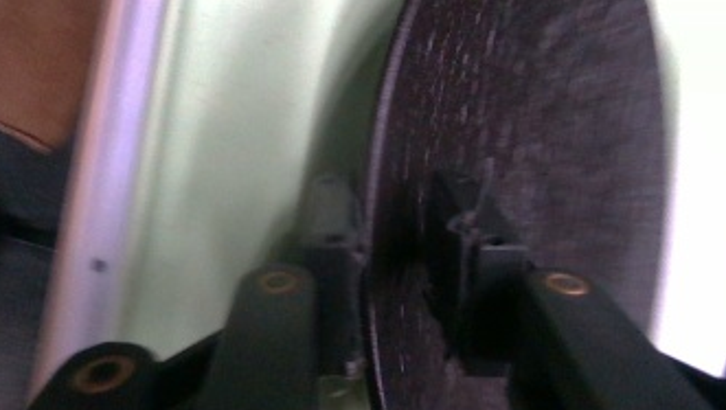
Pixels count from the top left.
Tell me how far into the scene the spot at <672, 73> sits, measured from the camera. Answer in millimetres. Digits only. 280
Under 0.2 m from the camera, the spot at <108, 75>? yes
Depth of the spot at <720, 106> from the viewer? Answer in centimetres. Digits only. 33.8
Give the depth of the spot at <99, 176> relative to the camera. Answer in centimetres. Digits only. 10.1
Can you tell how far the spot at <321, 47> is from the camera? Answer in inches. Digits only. 5.1
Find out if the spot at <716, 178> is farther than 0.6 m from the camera no
